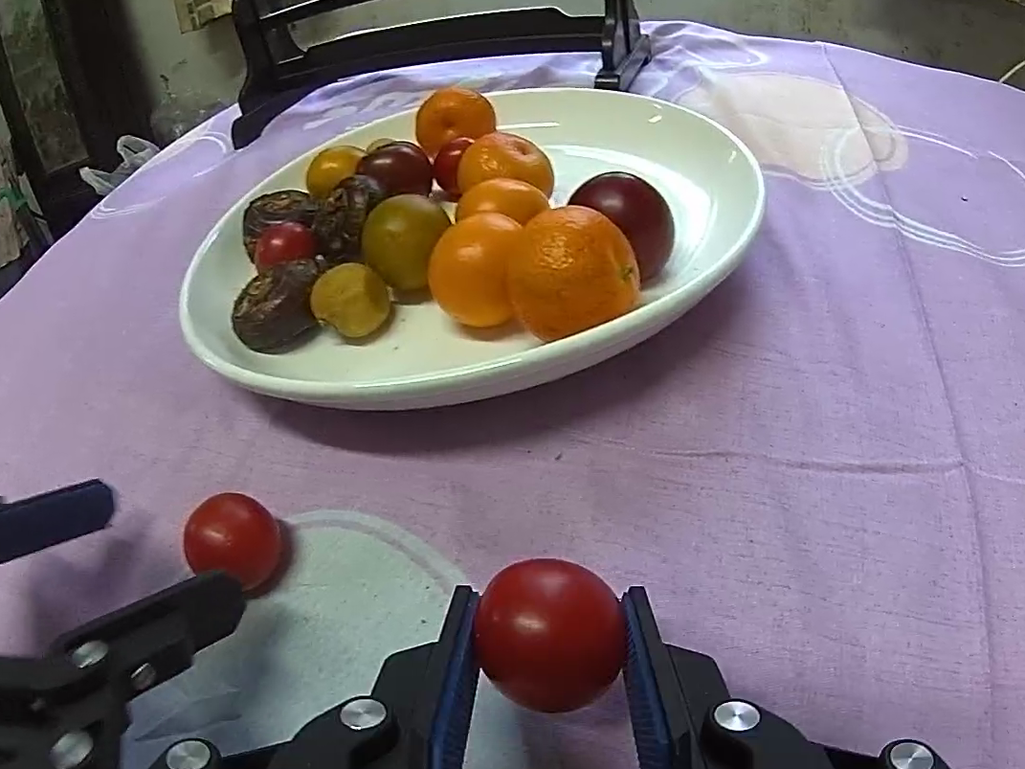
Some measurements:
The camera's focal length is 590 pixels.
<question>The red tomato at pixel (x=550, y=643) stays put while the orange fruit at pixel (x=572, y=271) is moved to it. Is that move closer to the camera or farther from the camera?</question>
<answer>closer</answer>
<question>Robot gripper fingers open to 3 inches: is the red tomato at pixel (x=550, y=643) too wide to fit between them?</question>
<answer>no</answer>
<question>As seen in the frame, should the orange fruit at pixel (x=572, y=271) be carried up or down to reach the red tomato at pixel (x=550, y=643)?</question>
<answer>down</answer>
